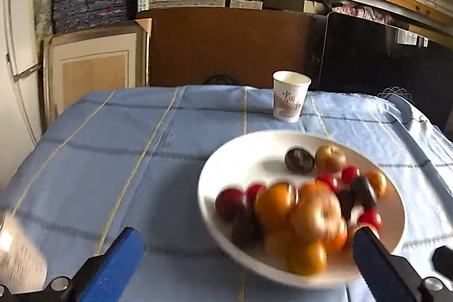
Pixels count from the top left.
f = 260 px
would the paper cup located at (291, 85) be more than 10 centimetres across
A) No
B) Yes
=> A) No
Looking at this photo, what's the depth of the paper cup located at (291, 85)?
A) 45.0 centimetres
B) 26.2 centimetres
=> A) 45.0 centimetres
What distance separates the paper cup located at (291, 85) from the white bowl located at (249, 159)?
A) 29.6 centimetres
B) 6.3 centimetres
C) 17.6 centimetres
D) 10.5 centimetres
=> C) 17.6 centimetres
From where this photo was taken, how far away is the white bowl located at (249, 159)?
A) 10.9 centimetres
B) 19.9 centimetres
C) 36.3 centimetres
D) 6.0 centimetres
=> C) 36.3 centimetres
